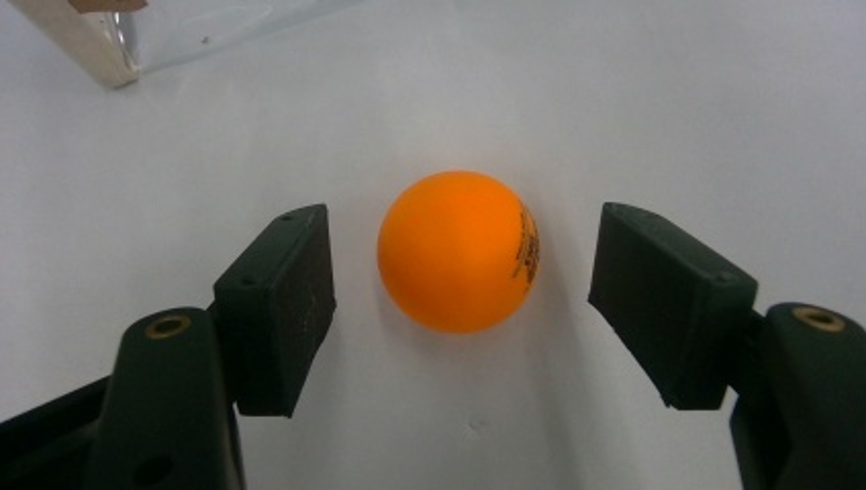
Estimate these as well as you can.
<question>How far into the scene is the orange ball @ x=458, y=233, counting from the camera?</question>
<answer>98 millimeters</answer>
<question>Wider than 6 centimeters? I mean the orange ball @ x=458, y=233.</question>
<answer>No</answer>
